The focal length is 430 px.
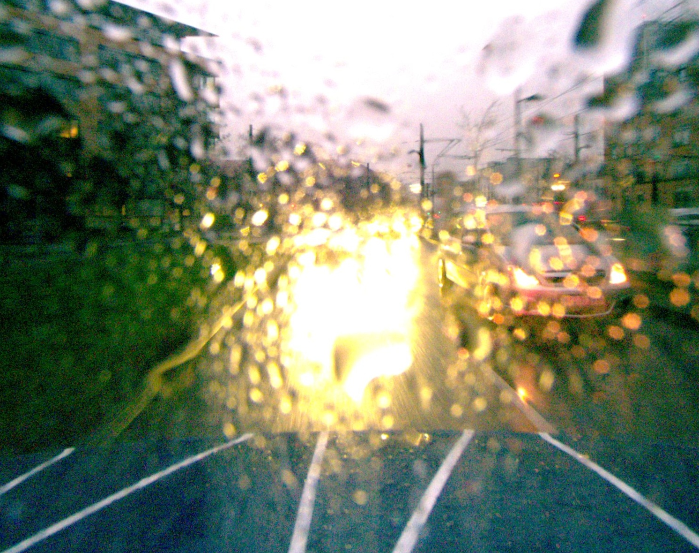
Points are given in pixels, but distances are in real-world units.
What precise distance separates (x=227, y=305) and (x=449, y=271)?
12.8ft

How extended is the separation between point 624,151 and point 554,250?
60.7 m

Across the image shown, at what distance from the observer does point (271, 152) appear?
42782 mm

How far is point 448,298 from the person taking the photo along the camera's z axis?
8266 mm

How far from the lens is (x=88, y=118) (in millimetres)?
36194

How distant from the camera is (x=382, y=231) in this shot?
1045 inches

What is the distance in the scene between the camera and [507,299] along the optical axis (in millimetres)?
6301

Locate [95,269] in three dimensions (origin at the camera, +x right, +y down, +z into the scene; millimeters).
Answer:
(-6879, -211, 11266)

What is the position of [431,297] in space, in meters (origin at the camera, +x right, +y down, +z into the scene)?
(1.56, 0.36, 8.45)

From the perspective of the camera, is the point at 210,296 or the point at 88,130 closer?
the point at 210,296

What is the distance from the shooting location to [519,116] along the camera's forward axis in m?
12.1

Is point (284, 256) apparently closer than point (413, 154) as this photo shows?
Yes

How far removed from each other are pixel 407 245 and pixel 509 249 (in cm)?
1422

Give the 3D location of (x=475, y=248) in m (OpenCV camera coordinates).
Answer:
(2.00, -0.48, 6.94)

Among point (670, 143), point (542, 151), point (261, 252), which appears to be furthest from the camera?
point (670, 143)

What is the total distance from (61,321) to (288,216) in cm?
6482

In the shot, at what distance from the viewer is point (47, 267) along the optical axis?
1207cm

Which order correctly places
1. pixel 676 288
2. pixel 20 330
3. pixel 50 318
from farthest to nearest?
pixel 676 288, pixel 50 318, pixel 20 330

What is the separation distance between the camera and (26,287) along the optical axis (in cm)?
838

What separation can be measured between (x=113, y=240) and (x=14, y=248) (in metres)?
5.95

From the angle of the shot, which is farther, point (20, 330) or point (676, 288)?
point (676, 288)

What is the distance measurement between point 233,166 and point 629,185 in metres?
50.5

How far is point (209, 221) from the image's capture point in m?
46.4
